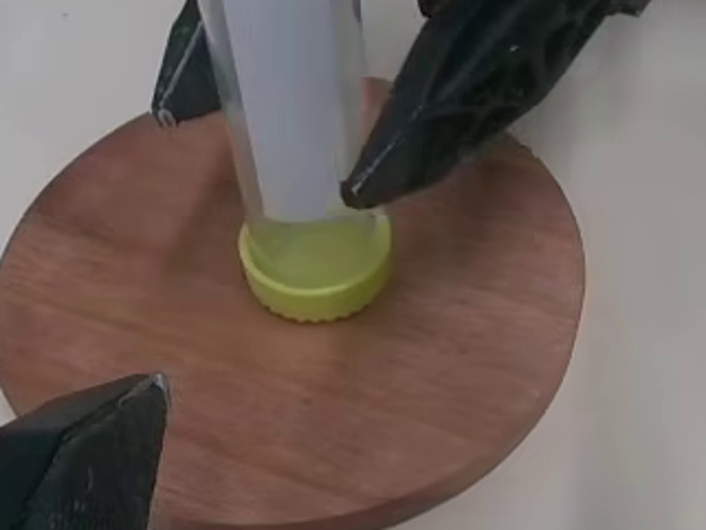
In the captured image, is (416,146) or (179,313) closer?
(416,146)

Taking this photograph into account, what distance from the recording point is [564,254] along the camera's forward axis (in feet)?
0.666

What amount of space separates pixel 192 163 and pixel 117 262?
37mm

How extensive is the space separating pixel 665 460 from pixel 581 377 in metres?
0.026

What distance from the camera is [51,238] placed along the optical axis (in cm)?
22.2

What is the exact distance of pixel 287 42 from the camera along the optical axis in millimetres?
149

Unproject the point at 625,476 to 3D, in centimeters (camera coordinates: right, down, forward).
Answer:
(5.8, 4.5, 17.9)

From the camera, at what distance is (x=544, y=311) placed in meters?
0.193

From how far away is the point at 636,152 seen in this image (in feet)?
0.792

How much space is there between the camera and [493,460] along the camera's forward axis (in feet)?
0.576

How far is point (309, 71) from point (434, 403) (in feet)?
0.237

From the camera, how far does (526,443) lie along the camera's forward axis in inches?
7.26

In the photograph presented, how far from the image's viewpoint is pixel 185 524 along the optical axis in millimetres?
171

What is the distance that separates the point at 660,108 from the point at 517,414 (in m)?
0.122

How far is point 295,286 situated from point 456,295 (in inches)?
1.44

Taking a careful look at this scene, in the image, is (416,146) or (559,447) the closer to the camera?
(416,146)

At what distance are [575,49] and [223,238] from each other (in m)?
0.096

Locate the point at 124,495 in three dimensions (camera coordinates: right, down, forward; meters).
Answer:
(-0.023, 0.024, 0.088)

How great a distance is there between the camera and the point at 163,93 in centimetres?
17.7

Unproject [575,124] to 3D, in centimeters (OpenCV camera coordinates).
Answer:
(6.4, -4.1, 25.0)

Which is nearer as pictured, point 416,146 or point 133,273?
point 416,146
